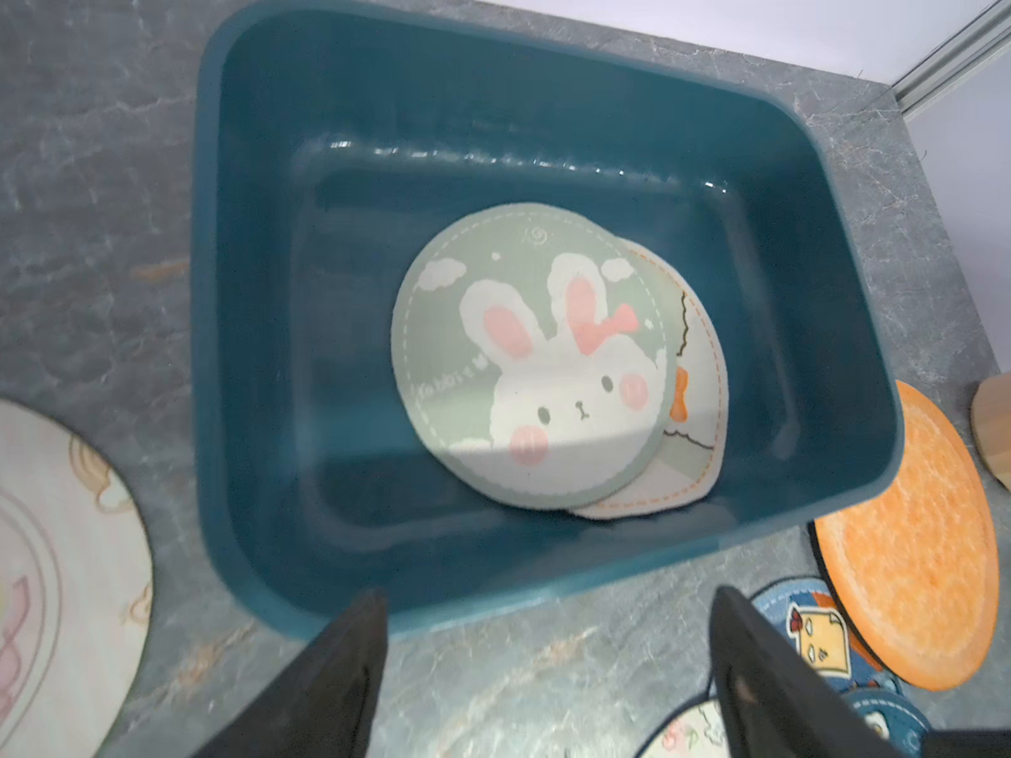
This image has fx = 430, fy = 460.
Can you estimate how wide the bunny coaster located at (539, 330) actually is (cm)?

18.2 cm

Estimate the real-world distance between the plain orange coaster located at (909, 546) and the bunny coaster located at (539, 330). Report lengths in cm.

32.3 cm

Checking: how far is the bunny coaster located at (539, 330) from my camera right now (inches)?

10.2 in

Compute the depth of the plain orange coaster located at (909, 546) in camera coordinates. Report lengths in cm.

32.1 cm

